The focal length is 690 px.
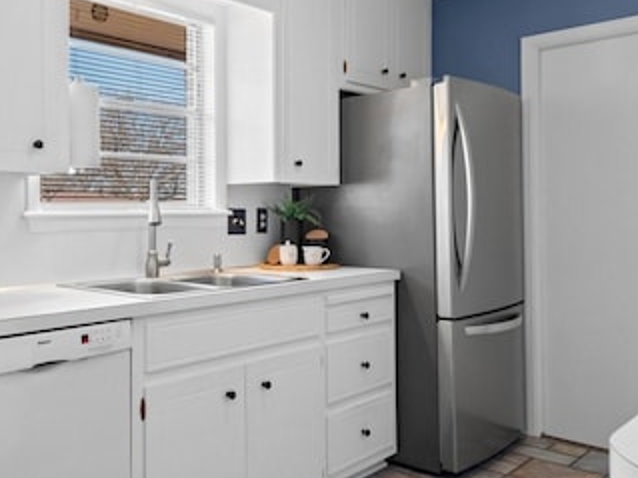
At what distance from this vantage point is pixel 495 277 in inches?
135

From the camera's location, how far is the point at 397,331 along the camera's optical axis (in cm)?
330

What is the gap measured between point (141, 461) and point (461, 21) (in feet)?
10.1

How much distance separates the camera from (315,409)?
2.74 m

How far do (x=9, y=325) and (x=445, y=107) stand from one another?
213cm

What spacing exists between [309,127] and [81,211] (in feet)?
3.81

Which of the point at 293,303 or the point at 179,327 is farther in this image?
the point at 293,303

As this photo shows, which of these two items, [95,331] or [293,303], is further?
[293,303]

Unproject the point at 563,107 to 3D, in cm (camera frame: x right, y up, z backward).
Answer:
(122, 68, -376)

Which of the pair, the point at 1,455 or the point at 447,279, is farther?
the point at 447,279

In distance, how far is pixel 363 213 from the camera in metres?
3.40

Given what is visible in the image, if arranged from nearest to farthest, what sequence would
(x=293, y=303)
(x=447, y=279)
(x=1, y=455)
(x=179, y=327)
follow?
1. (x=1, y=455)
2. (x=179, y=327)
3. (x=293, y=303)
4. (x=447, y=279)

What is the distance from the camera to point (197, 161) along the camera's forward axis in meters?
3.10

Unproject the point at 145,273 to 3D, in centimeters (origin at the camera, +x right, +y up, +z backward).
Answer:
(-70, -14, -270)

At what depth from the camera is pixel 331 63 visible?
333 centimetres

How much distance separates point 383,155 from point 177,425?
1.70 m

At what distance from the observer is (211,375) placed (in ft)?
7.39

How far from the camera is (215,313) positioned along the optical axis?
227 cm

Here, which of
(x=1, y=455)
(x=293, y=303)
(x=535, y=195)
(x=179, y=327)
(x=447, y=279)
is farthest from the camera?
(x=535, y=195)

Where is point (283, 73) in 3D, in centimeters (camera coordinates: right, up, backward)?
(-17, 73, -305)

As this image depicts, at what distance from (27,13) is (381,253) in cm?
193

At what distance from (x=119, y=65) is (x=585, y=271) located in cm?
250

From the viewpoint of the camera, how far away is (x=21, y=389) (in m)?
1.68
